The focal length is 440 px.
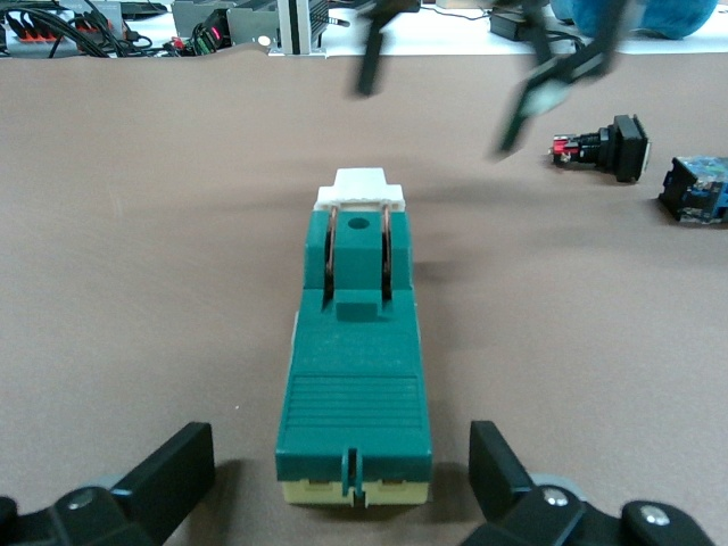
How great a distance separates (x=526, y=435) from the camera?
154 mm

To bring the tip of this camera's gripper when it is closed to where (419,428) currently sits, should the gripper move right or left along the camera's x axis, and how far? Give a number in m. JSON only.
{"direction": "right", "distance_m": 0.025}

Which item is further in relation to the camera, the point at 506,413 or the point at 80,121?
the point at 80,121

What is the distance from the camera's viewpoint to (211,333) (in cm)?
19.3

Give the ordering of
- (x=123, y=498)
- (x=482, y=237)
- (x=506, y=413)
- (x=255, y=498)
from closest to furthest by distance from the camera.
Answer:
(x=123, y=498)
(x=255, y=498)
(x=506, y=413)
(x=482, y=237)

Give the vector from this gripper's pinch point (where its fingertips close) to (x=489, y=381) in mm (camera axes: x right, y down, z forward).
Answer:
(58, -22, 8)

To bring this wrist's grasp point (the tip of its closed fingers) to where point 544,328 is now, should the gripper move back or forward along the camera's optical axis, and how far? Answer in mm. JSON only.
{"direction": "forward", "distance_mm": 32}

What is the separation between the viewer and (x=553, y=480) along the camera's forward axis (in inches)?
5.44

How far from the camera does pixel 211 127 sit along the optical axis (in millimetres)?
395

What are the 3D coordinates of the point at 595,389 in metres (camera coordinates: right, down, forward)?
(0.088, 0.043, 0.169)

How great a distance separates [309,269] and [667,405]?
143mm

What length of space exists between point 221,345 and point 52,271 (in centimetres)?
11.5

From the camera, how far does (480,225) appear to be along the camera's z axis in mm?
265

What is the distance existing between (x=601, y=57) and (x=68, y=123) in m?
0.436

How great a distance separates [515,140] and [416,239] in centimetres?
8.0

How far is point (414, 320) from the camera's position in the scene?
0.511 feet

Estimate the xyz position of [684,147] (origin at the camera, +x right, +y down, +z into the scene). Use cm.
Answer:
(26.4, -10.9, 36.4)

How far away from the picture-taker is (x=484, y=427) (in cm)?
14.1

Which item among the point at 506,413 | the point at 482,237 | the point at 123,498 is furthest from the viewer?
the point at 482,237

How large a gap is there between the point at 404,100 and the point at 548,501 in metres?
0.434

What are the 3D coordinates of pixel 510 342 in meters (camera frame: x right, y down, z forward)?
(0.061, 0.028, 0.189)

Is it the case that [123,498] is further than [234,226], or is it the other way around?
[234,226]

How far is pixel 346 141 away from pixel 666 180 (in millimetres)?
236

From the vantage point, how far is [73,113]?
428mm

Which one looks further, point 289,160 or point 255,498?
point 289,160

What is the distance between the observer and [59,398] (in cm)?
16.5

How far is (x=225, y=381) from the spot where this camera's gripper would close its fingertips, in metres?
0.051
